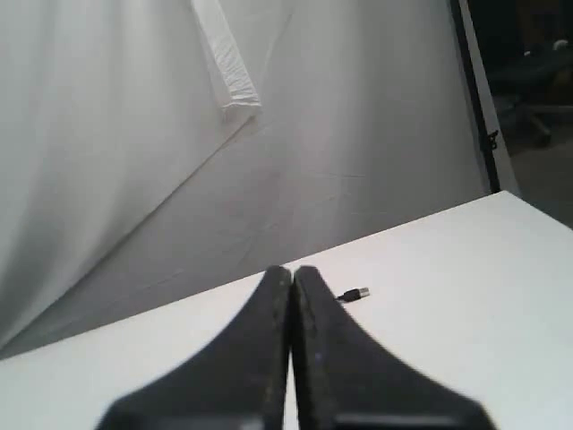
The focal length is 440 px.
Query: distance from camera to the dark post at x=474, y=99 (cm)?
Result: 101.0 centimeters
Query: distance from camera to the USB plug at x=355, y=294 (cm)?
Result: 52.9 centimeters
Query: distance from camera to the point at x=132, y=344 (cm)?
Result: 62.4 centimeters
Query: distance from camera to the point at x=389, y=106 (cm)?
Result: 106.6 centimeters
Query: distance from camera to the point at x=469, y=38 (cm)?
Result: 95.7 centimeters
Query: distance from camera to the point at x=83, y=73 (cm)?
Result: 97.6 centimeters
